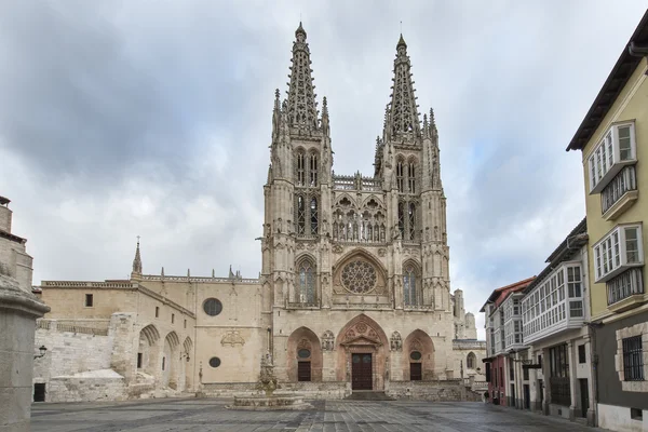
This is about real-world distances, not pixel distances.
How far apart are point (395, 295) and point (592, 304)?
37.4m

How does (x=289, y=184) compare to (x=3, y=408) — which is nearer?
(x=3, y=408)

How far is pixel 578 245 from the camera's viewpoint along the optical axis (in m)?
20.3

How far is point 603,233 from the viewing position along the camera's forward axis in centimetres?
1792

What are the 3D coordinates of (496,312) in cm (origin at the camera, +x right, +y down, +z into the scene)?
(982, 551, 3712)

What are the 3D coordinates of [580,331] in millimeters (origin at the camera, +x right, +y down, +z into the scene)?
(8168, 3663, 20734)

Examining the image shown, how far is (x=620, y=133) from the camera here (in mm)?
15594

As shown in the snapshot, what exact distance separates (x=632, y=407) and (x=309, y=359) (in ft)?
135

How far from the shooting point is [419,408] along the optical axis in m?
33.2

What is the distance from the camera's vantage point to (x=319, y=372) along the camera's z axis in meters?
54.3

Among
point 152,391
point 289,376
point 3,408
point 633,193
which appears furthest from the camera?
point 289,376

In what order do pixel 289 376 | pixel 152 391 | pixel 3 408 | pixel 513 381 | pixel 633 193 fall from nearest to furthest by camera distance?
pixel 3 408 → pixel 633 193 → pixel 513 381 → pixel 152 391 → pixel 289 376

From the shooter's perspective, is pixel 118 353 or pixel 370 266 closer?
pixel 118 353

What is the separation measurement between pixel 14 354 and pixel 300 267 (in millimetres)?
51788

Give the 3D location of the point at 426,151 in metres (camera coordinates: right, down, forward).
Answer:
(9.57, -6.03, 61.06)

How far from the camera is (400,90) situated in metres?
64.9

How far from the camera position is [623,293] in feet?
51.8

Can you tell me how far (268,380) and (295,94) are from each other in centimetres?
3429

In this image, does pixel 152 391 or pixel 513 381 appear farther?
pixel 152 391

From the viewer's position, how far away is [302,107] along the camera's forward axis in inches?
2427

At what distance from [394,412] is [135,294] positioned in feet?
54.8

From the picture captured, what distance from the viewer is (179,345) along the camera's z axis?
47500 mm

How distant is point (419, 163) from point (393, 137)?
3645 millimetres
